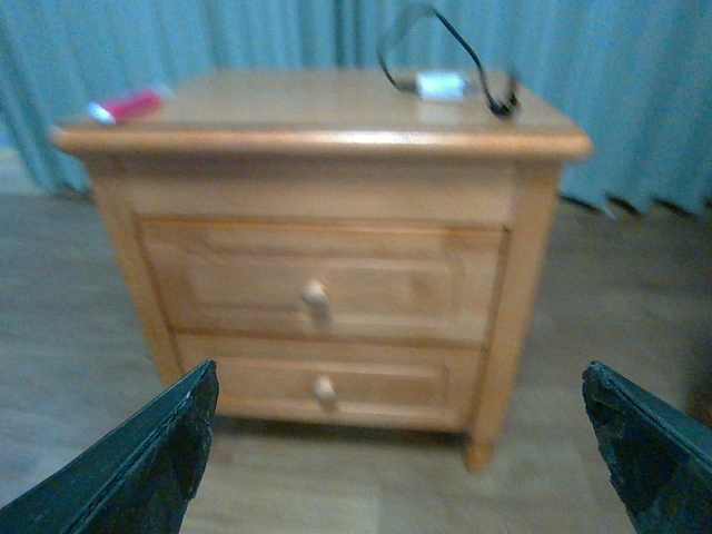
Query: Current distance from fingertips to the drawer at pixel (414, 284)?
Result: The gap is 14.8 inches.
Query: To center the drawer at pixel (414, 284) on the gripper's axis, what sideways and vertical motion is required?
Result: Go 2.1 inches to the right and 7.0 inches down.
